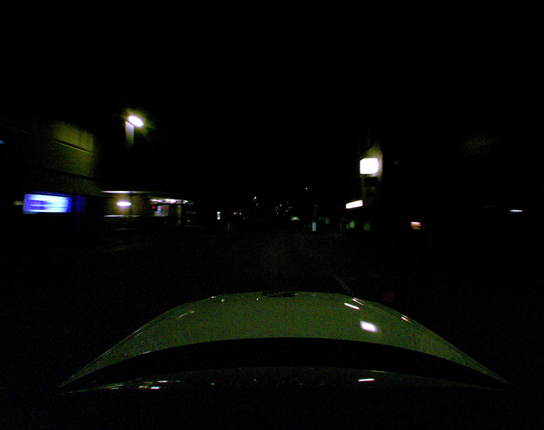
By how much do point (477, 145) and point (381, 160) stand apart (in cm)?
648

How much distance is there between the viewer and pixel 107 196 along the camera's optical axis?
32.4ft

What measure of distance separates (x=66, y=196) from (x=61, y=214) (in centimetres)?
195

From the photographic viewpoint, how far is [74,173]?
29.9 ft

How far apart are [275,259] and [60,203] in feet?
31.7

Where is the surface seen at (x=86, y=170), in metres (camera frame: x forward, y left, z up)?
(9.61, 8.93, 2.03)

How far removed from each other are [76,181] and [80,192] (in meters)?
0.83

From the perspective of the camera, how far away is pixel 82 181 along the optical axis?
367 inches

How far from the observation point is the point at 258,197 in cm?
4388

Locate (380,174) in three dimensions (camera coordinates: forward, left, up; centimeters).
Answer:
(1115, -572, 213)

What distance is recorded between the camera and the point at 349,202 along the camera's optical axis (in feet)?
55.2

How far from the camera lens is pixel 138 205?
19972 mm

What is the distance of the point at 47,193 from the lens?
27.0ft

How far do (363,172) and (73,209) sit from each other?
16.5 meters

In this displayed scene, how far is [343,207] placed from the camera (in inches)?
733

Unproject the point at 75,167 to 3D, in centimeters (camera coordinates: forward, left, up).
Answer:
(911, 898, 203)

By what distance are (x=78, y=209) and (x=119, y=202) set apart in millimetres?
11636

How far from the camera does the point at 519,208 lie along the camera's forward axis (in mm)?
4738
